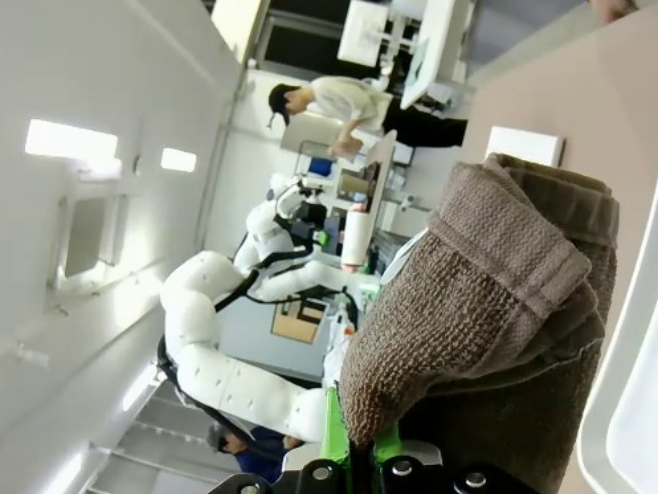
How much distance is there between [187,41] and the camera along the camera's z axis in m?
3.67

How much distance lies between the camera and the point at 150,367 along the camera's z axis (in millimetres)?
4583

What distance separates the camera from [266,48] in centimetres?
546.1

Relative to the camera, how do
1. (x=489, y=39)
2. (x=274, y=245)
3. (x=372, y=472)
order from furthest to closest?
(x=489, y=39)
(x=274, y=245)
(x=372, y=472)

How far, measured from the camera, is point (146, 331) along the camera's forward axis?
4334 mm

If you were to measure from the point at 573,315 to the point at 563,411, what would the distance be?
39 millimetres

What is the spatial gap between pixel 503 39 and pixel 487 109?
290.9 cm

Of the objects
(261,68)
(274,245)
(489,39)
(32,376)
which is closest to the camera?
(274,245)

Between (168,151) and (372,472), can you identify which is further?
(168,151)

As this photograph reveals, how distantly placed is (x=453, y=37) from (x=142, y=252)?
10.286 ft

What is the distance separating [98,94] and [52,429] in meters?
2.14

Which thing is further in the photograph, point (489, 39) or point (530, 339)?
point (489, 39)

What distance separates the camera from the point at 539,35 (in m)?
2.80

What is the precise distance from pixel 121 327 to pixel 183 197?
5.044 feet

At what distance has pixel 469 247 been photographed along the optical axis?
0.11 metres

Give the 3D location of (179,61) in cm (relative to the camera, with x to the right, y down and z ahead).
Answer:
(-123.0, -152.9, 367.9)

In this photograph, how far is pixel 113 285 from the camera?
342.0cm

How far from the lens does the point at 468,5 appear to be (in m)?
1.64

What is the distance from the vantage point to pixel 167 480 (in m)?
3.61

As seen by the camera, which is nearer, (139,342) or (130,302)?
(130,302)

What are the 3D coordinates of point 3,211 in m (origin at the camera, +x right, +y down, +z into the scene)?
(-1.549, -0.187, 1.948)

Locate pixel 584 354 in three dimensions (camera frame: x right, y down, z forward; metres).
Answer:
(0.075, 0.031, 0.127)

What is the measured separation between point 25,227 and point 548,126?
2.42 meters
